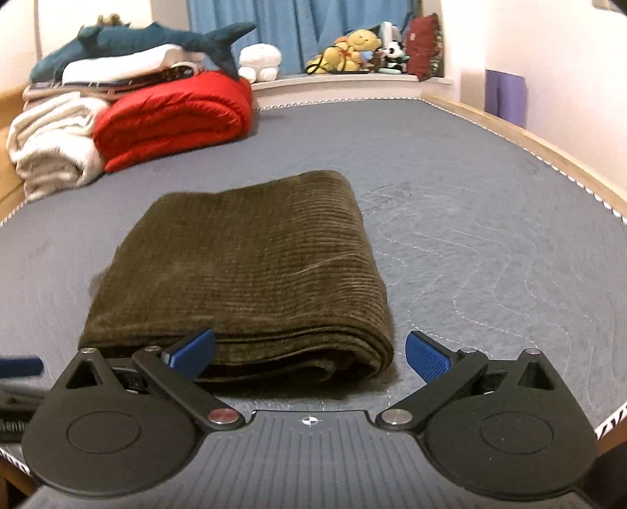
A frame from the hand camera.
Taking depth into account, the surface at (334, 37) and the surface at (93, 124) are 159.5 cm apart.
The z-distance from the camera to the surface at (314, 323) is 18.4 cm.
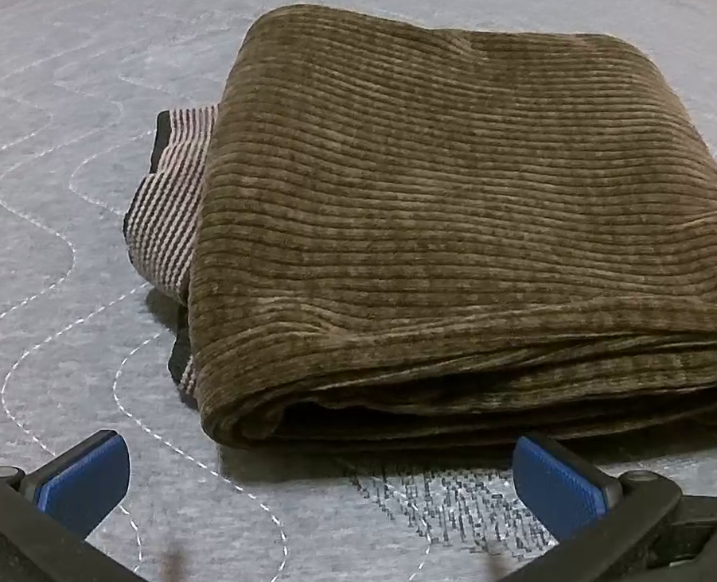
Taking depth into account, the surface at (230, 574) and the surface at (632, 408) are 16.0 cm apart.
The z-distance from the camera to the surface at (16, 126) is 36.5 cm.
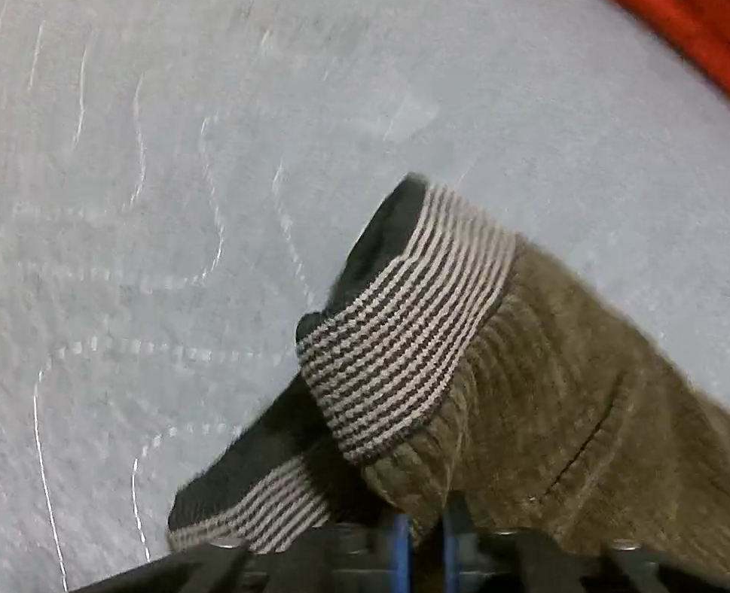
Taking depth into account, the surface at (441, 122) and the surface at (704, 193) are 28.6 cm apart.
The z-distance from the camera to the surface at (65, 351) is 21.4 cm.
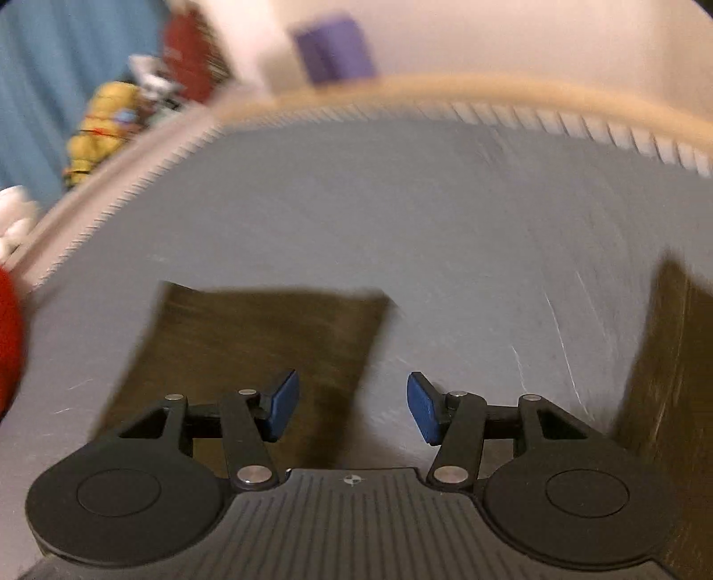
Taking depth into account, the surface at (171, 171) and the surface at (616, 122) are 104.0 cm apart.
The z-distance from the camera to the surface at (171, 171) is 82.6 cm.
